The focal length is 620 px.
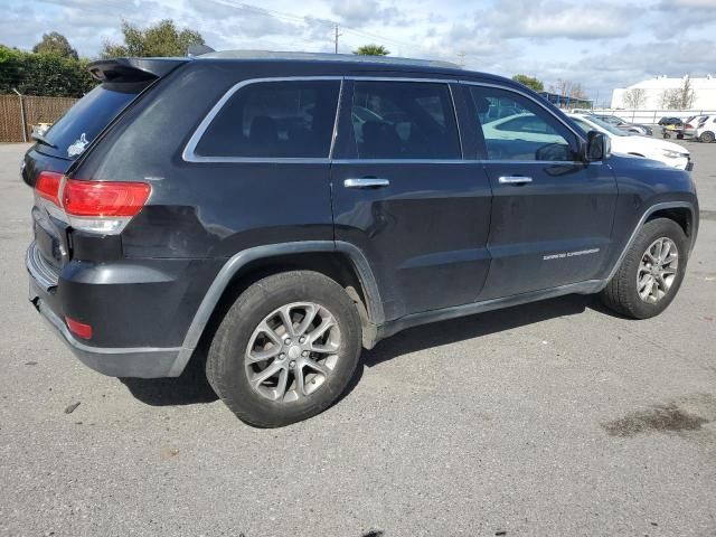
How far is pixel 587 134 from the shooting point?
4297 millimetres

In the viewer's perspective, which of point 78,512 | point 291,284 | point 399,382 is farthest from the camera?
point 399,382

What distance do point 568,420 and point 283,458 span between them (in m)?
1.60

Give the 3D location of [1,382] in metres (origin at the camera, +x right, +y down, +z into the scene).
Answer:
(-2.13, 0.68, 3.71)

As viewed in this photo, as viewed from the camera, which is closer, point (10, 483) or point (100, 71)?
point (10, 483)

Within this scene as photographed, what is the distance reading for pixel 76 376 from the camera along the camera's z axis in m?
3.81

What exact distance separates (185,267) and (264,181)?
0.56m

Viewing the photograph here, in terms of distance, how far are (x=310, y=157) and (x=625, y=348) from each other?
281cm

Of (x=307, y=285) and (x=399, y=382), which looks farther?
(x=399, y=382)

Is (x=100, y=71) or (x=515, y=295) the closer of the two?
(x=100, y=71)

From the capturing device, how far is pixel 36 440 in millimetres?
3105

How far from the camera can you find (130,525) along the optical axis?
2.53m

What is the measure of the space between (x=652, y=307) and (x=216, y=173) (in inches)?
152

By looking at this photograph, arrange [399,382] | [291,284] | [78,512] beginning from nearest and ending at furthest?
[78,512]
[291,284]
[399,382]

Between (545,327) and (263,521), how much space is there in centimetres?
305

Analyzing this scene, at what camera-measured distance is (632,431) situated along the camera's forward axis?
132 inches

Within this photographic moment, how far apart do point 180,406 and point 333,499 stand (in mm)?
1207

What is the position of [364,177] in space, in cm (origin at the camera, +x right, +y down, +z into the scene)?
(3, -48, 329)

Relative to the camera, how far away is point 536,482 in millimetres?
2879

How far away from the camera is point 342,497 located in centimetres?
275

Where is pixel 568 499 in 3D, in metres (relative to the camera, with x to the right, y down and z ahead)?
(0.94, 1.03, 2.76)

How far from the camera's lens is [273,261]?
3.15 metres

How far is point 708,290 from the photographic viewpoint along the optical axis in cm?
607
